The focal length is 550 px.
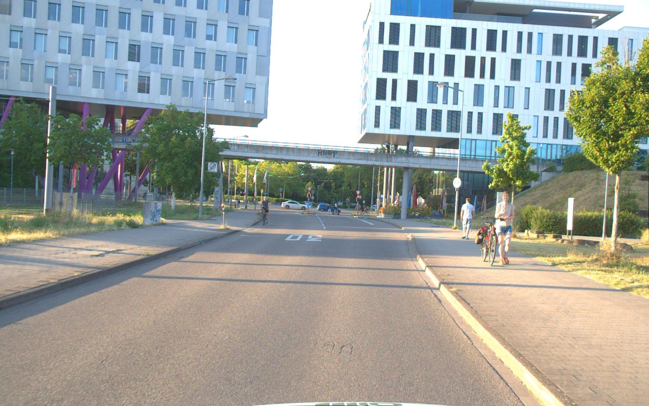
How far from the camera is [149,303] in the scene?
8.38 meters

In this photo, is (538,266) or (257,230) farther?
(257,230)

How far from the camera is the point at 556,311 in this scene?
7822mm

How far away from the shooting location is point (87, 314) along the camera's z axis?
7.54m

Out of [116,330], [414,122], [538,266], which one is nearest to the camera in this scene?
[116,330]

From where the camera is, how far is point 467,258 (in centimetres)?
1530

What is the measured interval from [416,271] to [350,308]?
5.08 metres

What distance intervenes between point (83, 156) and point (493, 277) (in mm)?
17627

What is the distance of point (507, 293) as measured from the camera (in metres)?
9.41

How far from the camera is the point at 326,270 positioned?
12.9 metres

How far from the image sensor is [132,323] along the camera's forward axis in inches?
275

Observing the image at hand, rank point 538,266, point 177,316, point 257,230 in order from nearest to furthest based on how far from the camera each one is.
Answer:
point 177,316 < point 538,266 < point 257,230

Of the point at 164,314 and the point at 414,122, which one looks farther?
the point at 414,122

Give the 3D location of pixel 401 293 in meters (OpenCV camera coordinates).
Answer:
(1.28, 1.58, 9.70)

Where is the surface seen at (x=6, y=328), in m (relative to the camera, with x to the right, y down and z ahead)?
(-3.87, 1.47, 6.53)

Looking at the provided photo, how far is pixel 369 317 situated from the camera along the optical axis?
25.5ft

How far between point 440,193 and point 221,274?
2331 inches

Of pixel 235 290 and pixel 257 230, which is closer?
pixel 235 290

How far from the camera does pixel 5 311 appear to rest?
7435 mm

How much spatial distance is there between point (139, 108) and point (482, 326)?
2742 inches

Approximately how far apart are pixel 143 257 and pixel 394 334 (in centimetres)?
893

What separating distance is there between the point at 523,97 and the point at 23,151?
191ft

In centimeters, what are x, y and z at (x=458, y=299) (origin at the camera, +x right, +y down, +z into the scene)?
(206, 151, 871)
